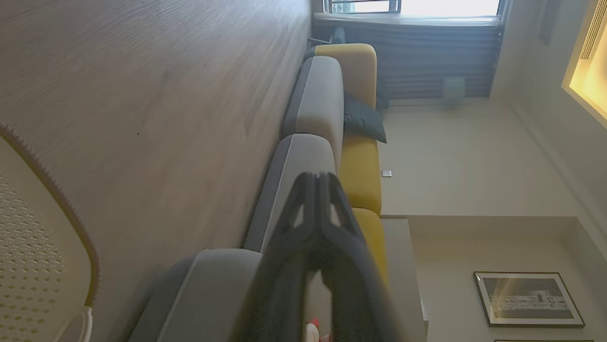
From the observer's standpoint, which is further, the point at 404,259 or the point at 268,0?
the point at 404,259

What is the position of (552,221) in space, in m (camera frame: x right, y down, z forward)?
(1.831, 0.374, 2.430)

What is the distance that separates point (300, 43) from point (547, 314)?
2.592 metres

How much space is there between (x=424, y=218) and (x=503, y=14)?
259.1 centimetres

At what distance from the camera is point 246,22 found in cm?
148.7

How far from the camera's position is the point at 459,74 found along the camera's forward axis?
3772 mm

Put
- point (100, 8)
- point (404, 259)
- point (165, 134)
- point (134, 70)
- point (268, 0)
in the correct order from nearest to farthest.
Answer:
point (100, 8) < point (134, 70) < point (165, 134) < point (268, 0) < point (404, 259)

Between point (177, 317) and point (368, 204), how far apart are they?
1.770m

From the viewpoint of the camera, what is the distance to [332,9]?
3.797m

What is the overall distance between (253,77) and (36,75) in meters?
1.133

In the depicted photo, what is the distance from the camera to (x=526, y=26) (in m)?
3.370

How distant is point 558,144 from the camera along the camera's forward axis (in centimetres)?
301.4

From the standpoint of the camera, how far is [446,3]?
3824 mm

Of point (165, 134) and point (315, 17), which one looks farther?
point (315, 17)

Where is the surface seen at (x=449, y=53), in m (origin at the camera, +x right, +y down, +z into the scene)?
(1.637, -1.322, 3.656)

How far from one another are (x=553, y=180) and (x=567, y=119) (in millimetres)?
692

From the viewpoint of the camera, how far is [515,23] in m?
3.381

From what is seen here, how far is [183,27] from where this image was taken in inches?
38.21

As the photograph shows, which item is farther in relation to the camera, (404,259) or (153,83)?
(404,259)

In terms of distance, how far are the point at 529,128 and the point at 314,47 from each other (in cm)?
233.7

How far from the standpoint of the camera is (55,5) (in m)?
0.563

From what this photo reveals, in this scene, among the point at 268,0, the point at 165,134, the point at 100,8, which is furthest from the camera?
the point at 268,0

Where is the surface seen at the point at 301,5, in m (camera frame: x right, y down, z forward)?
(-0.028, -1.420, 2.842)
